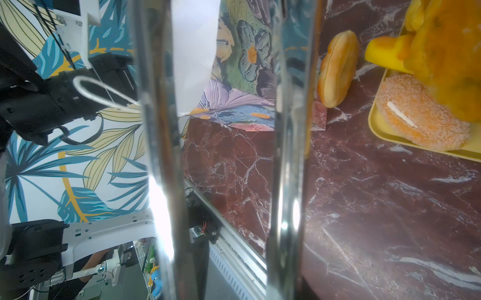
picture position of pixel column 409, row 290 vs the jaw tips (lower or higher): Lower.
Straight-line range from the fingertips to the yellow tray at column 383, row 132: 293 mm.
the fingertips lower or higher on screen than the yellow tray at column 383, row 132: Lower.
